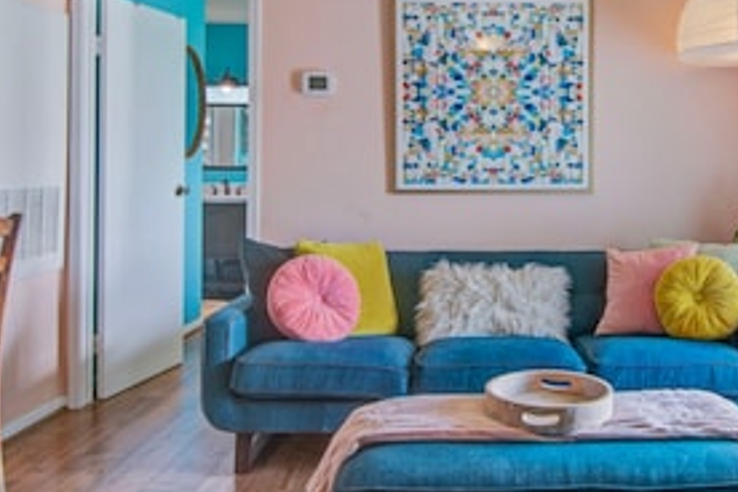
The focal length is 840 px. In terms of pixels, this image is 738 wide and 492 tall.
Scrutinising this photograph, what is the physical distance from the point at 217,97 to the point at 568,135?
4236 millimetres

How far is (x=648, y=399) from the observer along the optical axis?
240cm

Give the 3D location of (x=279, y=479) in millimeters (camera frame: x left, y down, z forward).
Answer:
(304, 857, 3377)

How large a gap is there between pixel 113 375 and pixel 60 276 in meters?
0.58

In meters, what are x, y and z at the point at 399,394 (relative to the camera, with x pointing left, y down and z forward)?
(-0.13, 0.55, 3.26)

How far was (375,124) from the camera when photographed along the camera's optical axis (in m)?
4.20

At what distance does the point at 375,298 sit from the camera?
12.3ft

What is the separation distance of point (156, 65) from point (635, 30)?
2579 millimetres

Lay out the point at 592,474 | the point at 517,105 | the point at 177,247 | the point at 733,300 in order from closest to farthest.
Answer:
1. the point at 592,474
2. the point at 733,300
3. the point at 517,105
4. the point at 177,247

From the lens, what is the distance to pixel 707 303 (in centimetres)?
328

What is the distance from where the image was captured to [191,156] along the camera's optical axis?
598cm

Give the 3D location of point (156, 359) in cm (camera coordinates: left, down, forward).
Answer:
(110, 58, 493)

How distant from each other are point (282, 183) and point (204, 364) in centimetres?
115

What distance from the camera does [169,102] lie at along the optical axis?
492 centimetres

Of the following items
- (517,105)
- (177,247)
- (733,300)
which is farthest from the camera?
(177,247)

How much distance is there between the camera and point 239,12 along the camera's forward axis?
7.12 meters

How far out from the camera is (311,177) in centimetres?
428

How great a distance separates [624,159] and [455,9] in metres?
1.14

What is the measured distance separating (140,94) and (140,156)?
1.05ft

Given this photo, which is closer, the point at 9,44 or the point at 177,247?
the point at 9,44

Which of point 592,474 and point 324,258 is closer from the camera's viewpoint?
point 592,474

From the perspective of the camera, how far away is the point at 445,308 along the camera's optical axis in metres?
3.63
